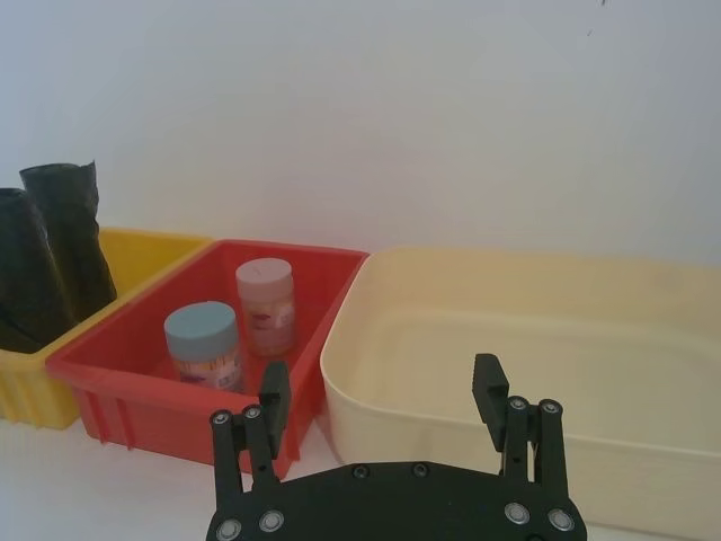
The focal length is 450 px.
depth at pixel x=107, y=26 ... 0.504 m
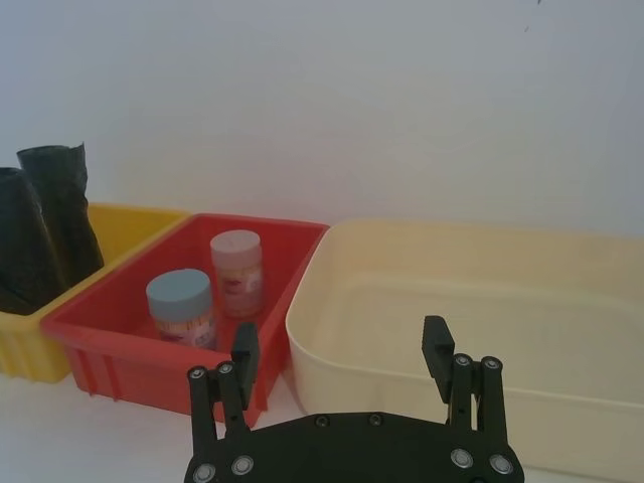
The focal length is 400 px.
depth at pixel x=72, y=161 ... 0.415 m
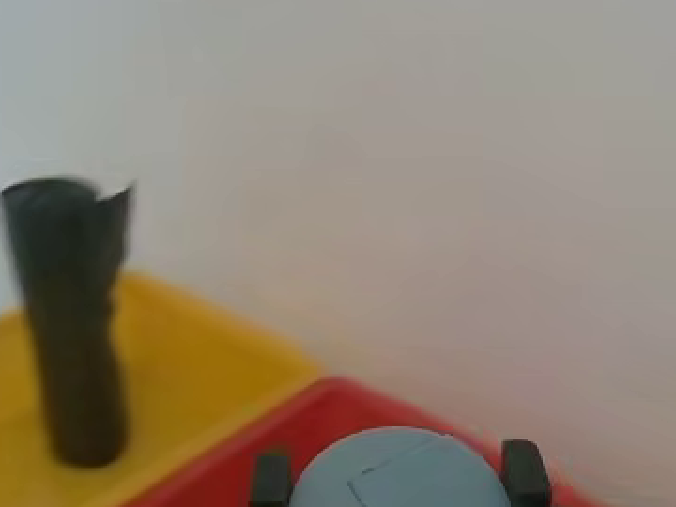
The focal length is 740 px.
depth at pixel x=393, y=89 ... 0.415 m
